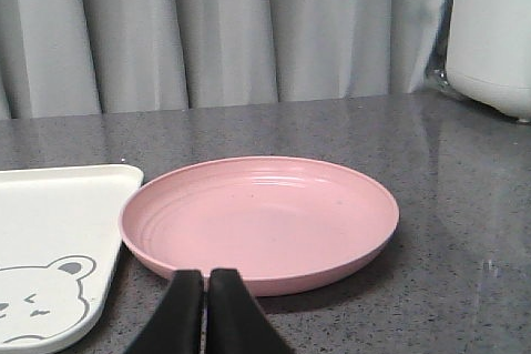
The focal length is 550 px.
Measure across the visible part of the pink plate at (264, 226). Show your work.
Physical span ≈ 18.5 cm
Edge pixels: (120, 226), (395, 226)
Span in pixels = 395 − 120 = 275 px
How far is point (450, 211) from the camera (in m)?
0.431
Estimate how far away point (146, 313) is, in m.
0.332
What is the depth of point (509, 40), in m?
0.577
